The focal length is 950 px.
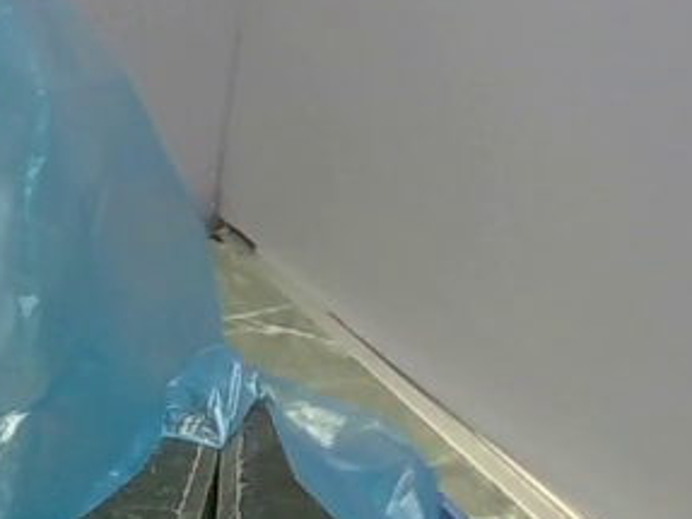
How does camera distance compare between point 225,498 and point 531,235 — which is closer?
point 225,498

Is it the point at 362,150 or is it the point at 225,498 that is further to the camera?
the point at 362,150

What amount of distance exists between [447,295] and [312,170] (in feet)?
0.606

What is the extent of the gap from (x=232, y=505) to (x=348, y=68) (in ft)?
2.539

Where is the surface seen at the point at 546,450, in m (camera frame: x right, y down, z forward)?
(0.172, 0.165, 0.832)

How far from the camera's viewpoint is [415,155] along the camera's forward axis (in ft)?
2.704

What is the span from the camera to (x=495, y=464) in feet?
2.777

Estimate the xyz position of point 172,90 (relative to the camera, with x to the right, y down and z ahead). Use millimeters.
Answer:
(-168, -162, 910)

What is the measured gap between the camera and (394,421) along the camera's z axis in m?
0.855

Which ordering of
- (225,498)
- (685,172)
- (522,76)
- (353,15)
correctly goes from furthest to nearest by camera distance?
(353,15) > (522,76) > (685,172) > (225,498)

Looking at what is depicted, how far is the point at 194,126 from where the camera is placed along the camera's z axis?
0.959 metres

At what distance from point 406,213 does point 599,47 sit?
0.797 feet

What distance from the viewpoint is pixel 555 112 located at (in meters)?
0.711

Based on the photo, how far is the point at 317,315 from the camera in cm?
95.6

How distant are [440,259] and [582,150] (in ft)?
0.595

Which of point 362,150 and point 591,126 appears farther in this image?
point 362,150

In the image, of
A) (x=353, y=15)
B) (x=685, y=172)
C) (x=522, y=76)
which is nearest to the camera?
(x=685, y=172)

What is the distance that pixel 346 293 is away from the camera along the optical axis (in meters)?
0.951

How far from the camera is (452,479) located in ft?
2.687

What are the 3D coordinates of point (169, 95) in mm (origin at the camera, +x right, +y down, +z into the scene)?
(-171, -158, 911)

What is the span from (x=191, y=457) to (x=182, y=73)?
2.739 ft

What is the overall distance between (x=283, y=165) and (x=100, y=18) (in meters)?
0.238

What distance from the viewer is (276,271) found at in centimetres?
99.8
